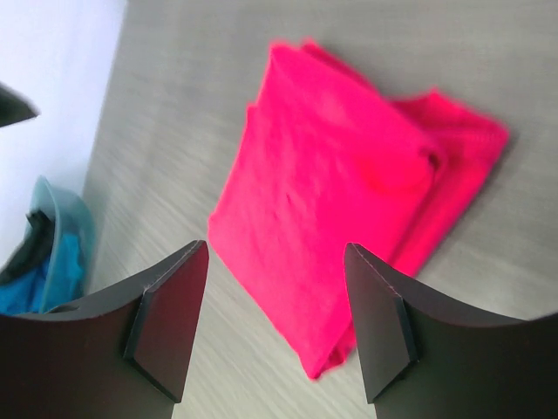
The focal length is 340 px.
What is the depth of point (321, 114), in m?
0.254
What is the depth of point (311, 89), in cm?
25.5
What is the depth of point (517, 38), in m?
0.210
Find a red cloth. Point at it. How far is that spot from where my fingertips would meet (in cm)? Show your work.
Where the fingertips would meet: pixel (273, 250), depth ≈ 14.9 cm
Red cloth: pixel (340, 165), depth ≈ 25.5 cm
Ahead = object depth - fingertip depth = 25.5 - 14.9 = 10.6 cm
Right of the fingertips ≈ 4.8 cm
Down from the fingertips ≈ -5.1 cm
Total distance = √(ahead² + right² + down²) = √(10.6² + 4.8² + (-5.1)²) = 12.7 cm
